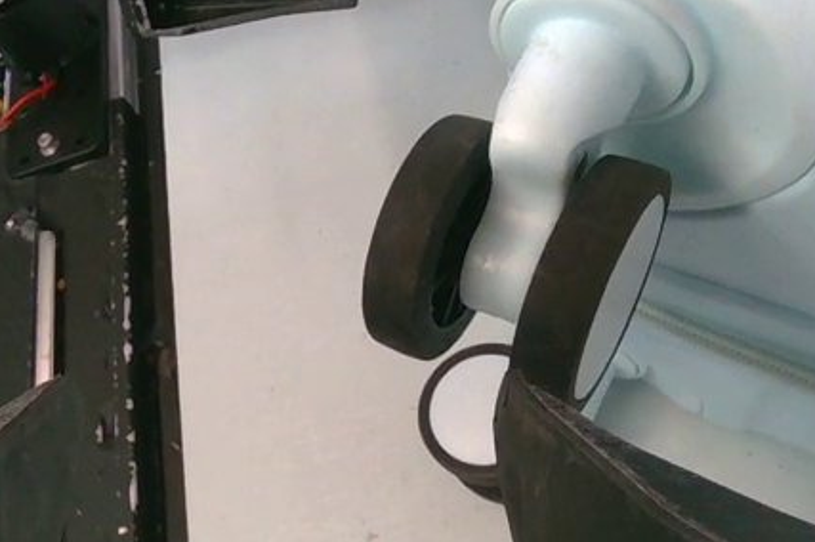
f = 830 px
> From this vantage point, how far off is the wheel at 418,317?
17.2 centimeters
